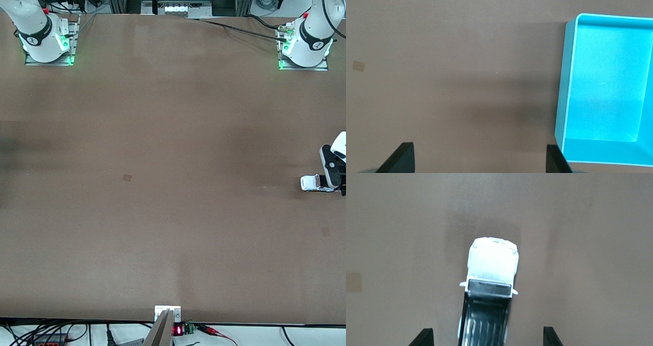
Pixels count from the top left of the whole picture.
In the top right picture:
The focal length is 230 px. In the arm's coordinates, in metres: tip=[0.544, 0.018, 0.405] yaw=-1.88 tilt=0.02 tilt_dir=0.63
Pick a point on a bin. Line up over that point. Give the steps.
Bin: at (566, 83)
Spot straight below the gripper: (494, 75)
Offset right in the picture: about 0.158 m
Offset up in the picture: about -0.011 m
Picture right, in the arm's axes = (cos(yaw), sin(yaw)) = (cos(-1.88), sin(-1.88)) = (-0.304, -0.953)
Picture up, in the arm's axes = (-sin(yaw), cos(yaw)) = (0.953, -0.304)
Move = offset right * picture right + offset up * picture up = 0.158 * (-0.304, -0.953) + (-0.011) * (0.953, -0.304) = (-0.059, -0.147) m
Target = tip + move = (0.544, 0.018) + (-0.059, -0.147) = (0.485, -0.129) m
Distance to move = sqrt((-0.059)^2 + (-0.147)^2) = 0.158 m
Lined up before moving (within 0.02 m)? 0.158 >= 0.02, so no
